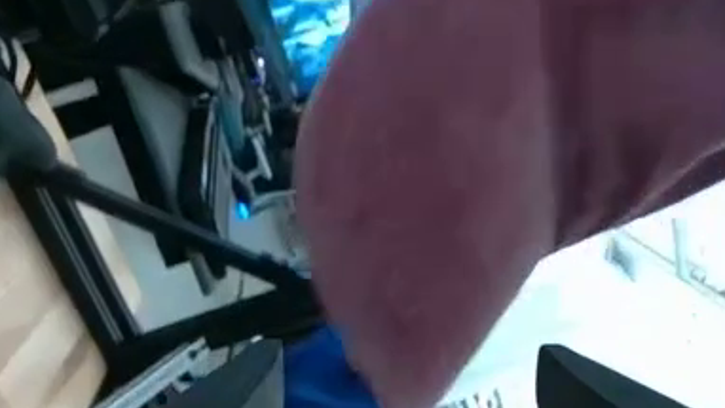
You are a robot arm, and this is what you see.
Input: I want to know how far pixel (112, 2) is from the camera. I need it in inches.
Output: 22.8
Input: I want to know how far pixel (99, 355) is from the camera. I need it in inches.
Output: 24.9
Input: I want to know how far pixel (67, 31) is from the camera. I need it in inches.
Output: 22.7
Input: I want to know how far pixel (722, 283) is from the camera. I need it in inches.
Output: 128.1
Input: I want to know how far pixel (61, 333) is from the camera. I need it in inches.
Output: 22.7
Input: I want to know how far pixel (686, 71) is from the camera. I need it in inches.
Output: 7.4
